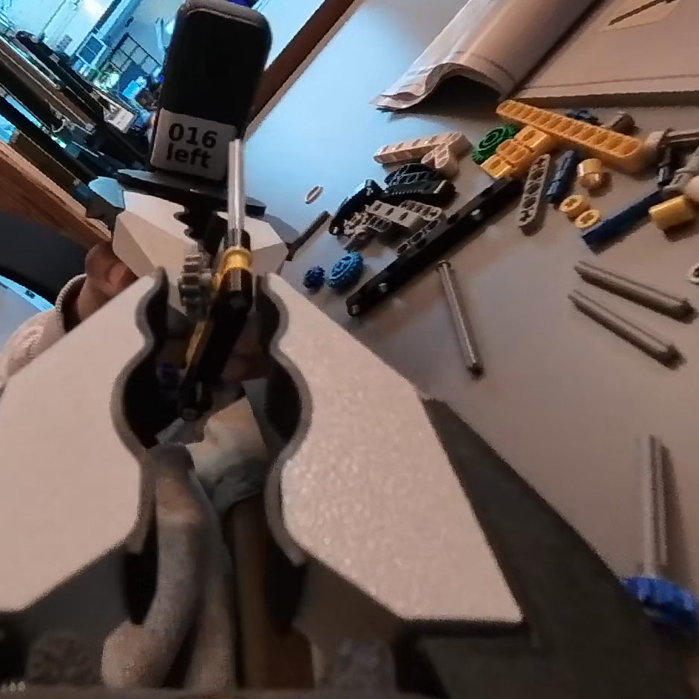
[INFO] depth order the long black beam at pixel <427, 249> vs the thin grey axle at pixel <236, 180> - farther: the long black beam
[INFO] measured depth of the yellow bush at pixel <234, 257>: 14.5 cm
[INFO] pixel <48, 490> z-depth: 7.1 cm
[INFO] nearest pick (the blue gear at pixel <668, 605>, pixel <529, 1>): the blue gear at pixel <668, 605>
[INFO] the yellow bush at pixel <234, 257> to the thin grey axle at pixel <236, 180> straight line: 3.5 cm
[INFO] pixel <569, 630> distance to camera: 7.0 cm
